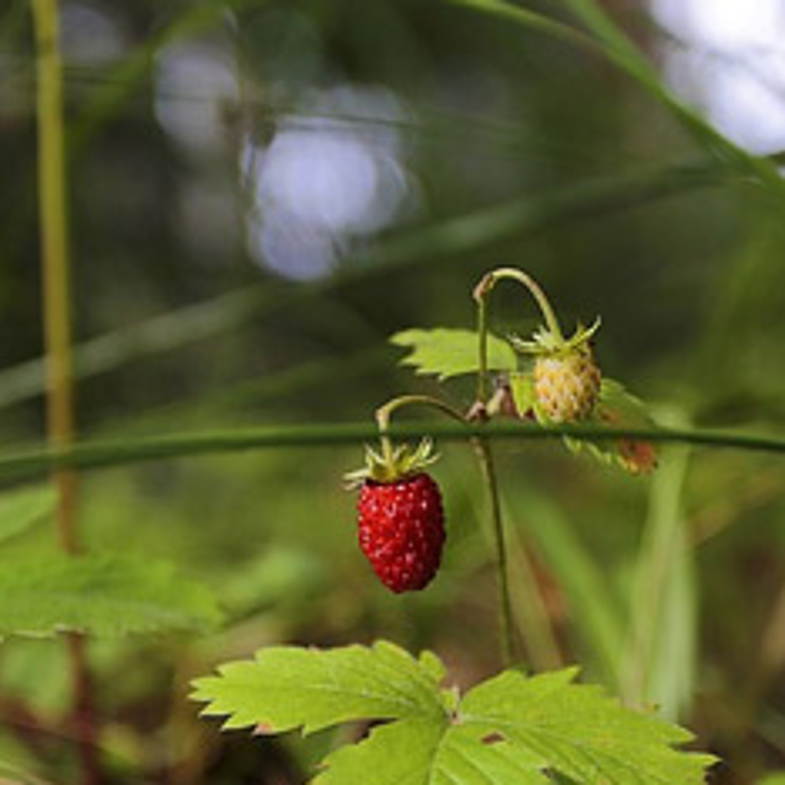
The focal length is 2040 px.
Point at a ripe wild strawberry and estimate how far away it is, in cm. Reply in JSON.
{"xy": [400, 518], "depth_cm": 23.6}
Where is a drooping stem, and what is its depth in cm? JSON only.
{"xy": [484, 447], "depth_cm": 22.6}
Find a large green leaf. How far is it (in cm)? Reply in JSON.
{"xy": [451, 779], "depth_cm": 21.6}
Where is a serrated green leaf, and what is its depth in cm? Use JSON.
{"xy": [72, 598], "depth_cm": 25.9}
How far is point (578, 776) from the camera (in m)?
0.22
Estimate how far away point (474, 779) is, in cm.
21.5
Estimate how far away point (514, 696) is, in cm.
22.6
